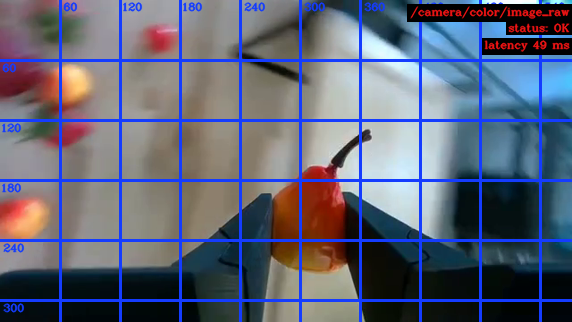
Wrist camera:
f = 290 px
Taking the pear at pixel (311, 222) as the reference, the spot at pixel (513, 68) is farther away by 235cm.
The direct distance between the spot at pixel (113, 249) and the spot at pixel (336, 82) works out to 25cm.
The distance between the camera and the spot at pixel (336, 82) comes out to 22cm.
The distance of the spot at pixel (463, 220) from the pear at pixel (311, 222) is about 273cm.
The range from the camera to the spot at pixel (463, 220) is 236cm.
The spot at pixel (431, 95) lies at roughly 30cm from the camera.
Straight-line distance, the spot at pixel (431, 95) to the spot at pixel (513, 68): 289cm.
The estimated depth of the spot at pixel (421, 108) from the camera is 29cm.
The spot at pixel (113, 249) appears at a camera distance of 27cm.
